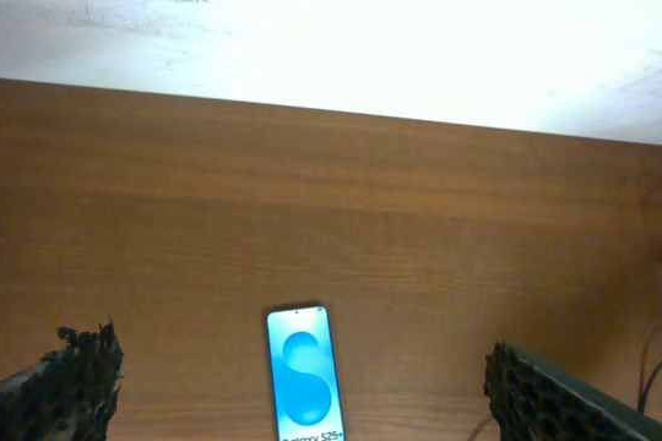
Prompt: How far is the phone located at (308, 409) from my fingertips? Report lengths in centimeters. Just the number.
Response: 39.6

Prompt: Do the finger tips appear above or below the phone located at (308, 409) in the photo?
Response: above

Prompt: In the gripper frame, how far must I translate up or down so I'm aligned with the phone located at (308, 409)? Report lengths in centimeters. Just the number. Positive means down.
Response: 31.6

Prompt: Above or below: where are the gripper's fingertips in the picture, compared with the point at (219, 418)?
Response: above

